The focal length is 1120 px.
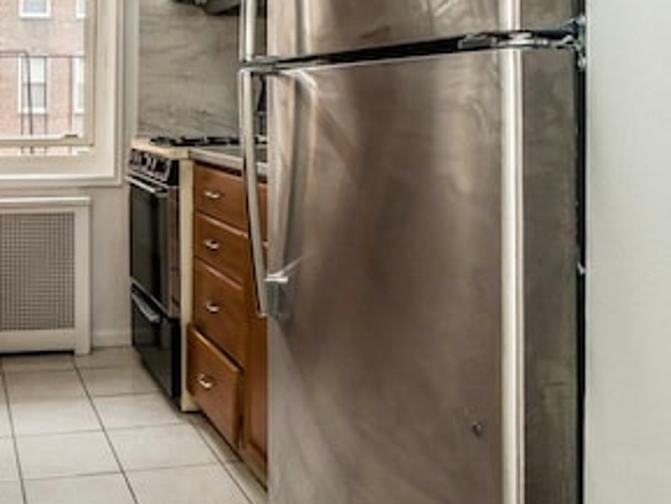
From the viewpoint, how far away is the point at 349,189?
1800 millimetres

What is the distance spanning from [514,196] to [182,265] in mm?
2959

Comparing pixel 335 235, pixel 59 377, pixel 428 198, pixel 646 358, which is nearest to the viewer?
pixel 646 358

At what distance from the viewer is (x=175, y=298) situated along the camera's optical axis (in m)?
4.35

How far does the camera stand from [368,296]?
1766 millimetres

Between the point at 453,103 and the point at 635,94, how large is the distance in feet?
0.86

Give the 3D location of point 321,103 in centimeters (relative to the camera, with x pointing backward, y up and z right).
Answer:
(-189, 25, -2)

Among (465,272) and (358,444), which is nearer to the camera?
(465,272)

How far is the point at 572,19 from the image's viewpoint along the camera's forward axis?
1.41m

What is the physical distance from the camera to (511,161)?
139 centimetres

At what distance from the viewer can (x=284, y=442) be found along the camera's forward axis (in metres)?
2.21

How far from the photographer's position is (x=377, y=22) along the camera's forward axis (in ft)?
5.49

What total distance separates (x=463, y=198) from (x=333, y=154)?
0.41 meters

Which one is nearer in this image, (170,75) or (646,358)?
(646,358)

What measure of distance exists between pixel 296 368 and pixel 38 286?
137 inches

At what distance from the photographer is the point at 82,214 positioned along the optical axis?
5312mm

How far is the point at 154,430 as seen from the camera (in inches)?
162

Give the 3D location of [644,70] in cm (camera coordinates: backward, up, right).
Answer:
(-129, 21, 35)

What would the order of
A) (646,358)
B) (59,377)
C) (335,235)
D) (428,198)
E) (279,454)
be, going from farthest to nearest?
(59,377) → (279,454) → (335,235) → (428,198) → (646,358)

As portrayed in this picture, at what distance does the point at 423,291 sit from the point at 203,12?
404cm

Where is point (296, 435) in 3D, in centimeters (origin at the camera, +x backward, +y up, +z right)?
(-213, -34, -7)

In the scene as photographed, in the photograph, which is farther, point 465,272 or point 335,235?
point 335,235

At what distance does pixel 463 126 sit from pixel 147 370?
3.74 m
